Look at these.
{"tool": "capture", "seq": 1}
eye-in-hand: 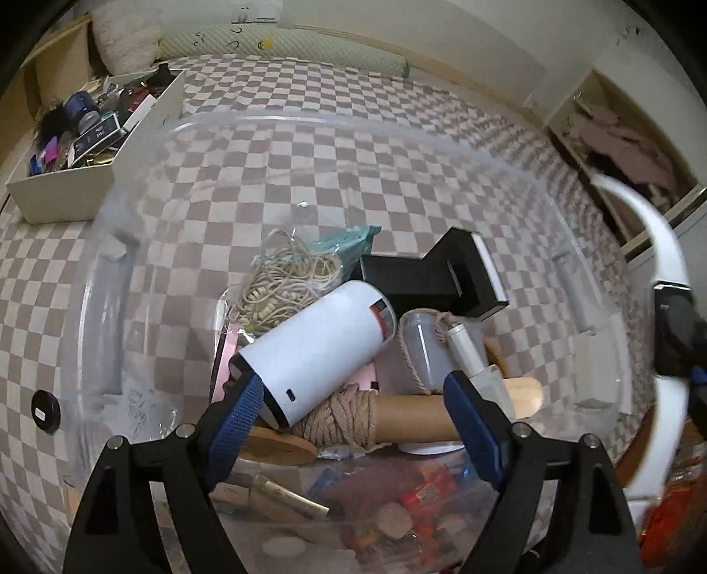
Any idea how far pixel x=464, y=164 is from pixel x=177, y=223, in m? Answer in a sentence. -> Taking depth into account, pixel x=464, y=164 and pixel x=177, y=223 are 0.569 m apart.
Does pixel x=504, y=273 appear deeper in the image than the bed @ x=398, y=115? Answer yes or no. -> No
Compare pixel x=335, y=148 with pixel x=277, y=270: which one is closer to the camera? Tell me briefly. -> Depth-wise, of pixel x=335, y=148 and pixel x=277, y=270, the nearer is pixel x=277, y=270.
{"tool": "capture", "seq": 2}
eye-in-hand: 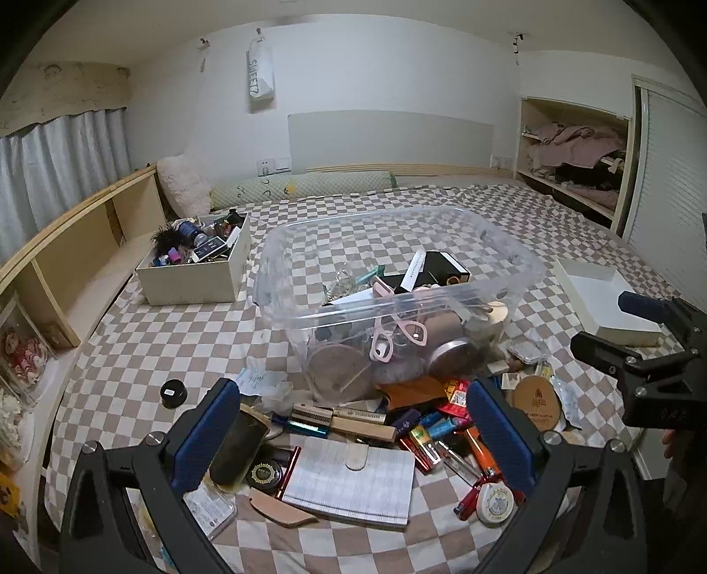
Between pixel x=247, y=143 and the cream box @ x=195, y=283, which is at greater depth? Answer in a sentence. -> Of pixel x=247, y=143 and the cream box @ x=195, y=283, the one sitting further away is pixel x=247, y=143.
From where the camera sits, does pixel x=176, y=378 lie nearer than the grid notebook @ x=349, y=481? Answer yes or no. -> No
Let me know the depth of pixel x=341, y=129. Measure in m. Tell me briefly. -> Pixel x=341, y=129 has a depth from the camera of 1.099 m.
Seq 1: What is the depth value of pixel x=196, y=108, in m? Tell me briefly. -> The z-distance from the camera to pixel x=196, y=108 is 0.402 m.
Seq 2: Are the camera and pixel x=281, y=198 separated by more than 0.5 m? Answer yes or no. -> Yes
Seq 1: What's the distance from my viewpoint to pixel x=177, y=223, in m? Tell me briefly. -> The camera sees pixel x=177, y=223 at a depth of 0.308 m.
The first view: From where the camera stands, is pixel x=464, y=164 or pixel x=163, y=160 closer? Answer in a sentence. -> Out of pixel x=464, y=164 and pixel x=163, y=160, closest to the camera is pixel x=163, y=160.
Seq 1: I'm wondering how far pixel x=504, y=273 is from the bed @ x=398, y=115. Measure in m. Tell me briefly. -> Straight-line distance, the bed @ x=398, y=115 to pixel x=504, y=273: 0.443 m.
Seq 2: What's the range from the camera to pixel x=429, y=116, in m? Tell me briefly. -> The camera depth at pixel x=429, y=116 is 1.065 m.
